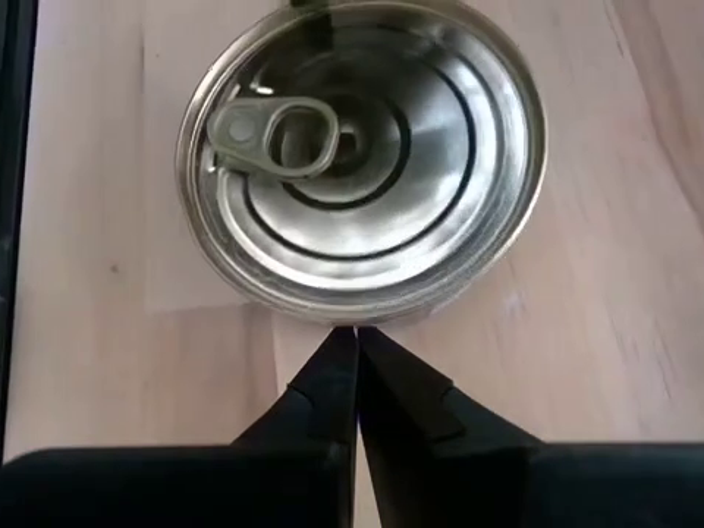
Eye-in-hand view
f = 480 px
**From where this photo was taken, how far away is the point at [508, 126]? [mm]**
Roughly 114 mm.

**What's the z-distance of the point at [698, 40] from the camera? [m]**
Depth: 0.154 m.

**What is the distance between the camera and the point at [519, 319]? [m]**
The depth is 0.138 m.

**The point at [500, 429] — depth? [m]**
Approximately 0.064 m.

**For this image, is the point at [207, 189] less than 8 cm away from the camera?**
no

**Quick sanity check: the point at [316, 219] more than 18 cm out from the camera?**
no

